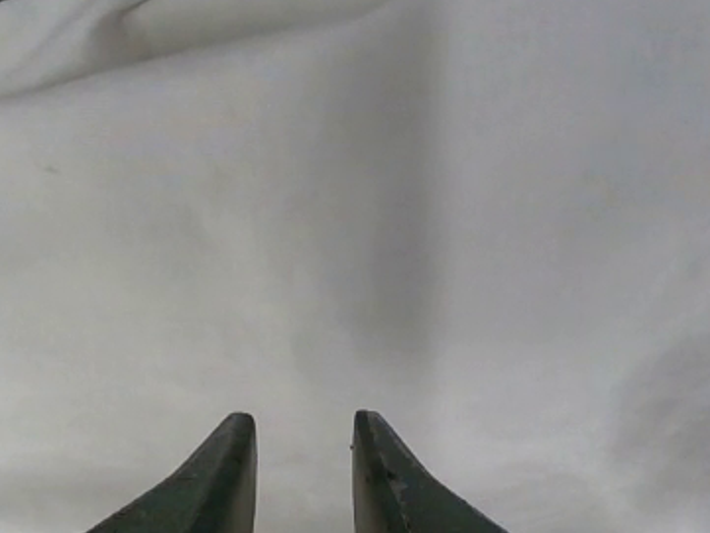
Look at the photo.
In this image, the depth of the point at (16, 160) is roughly 171 millimeters.
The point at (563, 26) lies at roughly 150 millimeters from the camera.
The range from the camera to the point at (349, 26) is 161 millimeters.
